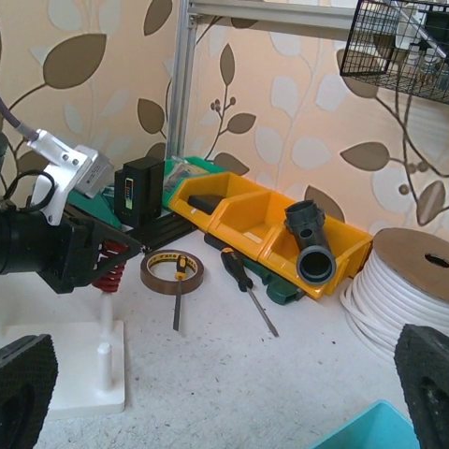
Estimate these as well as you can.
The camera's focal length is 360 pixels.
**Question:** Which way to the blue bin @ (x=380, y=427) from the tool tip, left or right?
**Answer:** right

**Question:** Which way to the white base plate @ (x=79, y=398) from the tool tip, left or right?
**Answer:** left

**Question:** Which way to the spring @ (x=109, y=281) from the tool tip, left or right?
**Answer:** left

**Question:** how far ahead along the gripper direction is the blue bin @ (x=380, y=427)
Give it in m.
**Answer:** 0.148

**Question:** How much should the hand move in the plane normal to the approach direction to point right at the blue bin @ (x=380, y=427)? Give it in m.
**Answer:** 0.151 to the right / 0.253 down

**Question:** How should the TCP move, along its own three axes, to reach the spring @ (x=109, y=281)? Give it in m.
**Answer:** 0.113 to the left / 0.146 down / 0.230 forward

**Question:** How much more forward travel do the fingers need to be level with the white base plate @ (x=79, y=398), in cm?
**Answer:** 16.6

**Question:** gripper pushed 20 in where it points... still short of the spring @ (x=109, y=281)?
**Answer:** No.

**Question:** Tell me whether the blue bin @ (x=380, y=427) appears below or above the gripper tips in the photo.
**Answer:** Below.

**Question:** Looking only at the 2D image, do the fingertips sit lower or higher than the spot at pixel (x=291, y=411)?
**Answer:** Higher.

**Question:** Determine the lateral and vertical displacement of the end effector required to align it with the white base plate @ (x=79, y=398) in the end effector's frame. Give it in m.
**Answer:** 0.139 to the left / 0.240 down

